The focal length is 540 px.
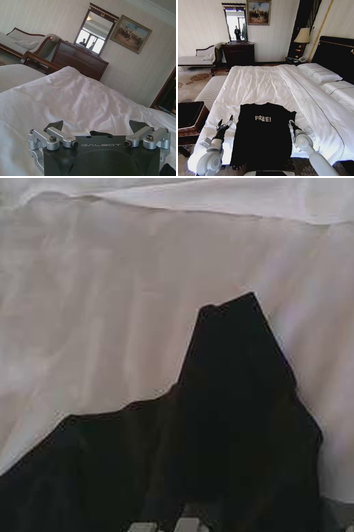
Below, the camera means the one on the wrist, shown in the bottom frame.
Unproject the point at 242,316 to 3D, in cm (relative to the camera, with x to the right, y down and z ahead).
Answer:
(3.9, -2.2, 31.5)

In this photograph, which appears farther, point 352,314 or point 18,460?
point 18,460

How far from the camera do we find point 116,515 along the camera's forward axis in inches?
12.14

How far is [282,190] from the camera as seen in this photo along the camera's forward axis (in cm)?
35.4

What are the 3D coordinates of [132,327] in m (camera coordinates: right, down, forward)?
(-0.033, -0.020, 0.417)

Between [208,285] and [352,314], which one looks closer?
[352,314]

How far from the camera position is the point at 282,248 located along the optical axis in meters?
0.352

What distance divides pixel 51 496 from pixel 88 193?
47.7 centimetres

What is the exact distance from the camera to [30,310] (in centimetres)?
60.6

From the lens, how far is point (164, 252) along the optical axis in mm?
456

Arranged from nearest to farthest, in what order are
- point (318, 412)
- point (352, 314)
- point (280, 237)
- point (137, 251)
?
point (318, 412)
point (352, 314)
point (280, 237)
point (137, 251)

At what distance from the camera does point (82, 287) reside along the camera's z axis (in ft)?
1.801

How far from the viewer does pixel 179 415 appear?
0.290 metres

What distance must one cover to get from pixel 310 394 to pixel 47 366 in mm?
303

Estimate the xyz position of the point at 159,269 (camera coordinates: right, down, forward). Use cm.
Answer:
(-1.3, -6.9, 44.3)

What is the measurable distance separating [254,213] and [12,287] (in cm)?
40.1

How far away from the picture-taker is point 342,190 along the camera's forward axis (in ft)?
0.994

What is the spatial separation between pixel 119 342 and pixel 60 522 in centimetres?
14.2

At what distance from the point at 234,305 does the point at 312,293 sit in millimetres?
48

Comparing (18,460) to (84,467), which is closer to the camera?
(84,467)

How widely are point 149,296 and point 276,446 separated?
20.7 centimetres

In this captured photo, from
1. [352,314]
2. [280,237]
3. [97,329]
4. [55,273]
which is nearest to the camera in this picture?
[352,314]

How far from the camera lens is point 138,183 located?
0.580 meters
